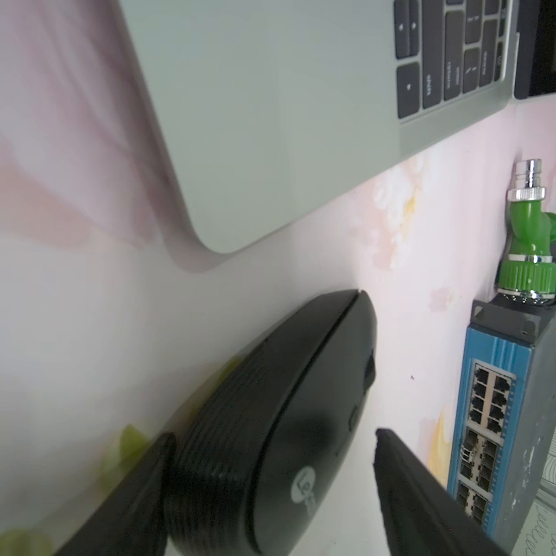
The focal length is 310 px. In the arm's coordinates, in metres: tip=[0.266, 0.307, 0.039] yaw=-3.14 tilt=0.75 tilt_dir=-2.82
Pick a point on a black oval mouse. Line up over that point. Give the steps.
Black oval mouse: pixel (267, 408)
Going straight down, the gripper lands at: (276, 449)
Error right in the picture ~ -0.008 m
Error up in the picture ~ 0.019 m
Picture right, in the arm's axes = (cos(yaw), sin(yaw)) = (cos(-3.14), sin(-3.14)) = (-1.000, -0.002)
Picture up, in the arm's axes = (-sin(yaw), cos(yaw)) = (0.002, -1.000)
Move = error right * picture right + error up * picture up = -0.008 * (-1.000, -0.002) + 0.019 * (0.002, -1.000) = (0.008, -0.019) m
Goal = tip + move = (0.266, 0.307) + (0.008, -0.019) = (0.274, 0.288) m
Length of the move = sqrt(0.008**2 + (-0.019)**2) = 0.021 m
Lined up before the move (within 0.02 m)? 0.021 >= 0.02, so no
